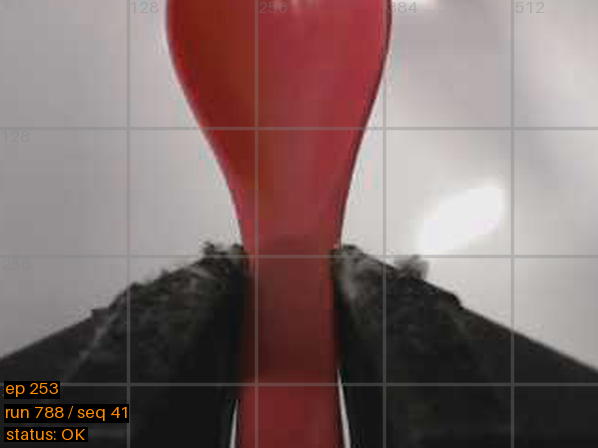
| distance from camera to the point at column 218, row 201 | 26 cm |
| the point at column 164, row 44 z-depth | 25 cm |
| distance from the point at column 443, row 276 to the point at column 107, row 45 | 8 cm |
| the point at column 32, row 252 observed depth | 25 cm |
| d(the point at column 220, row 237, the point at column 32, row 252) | 4 cm |
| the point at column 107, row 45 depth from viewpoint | 25 cm |
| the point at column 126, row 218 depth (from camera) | 25 cm |
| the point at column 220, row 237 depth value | 26 cm |
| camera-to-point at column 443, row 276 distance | 25 cm |
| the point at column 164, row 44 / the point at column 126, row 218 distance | 4 cm |
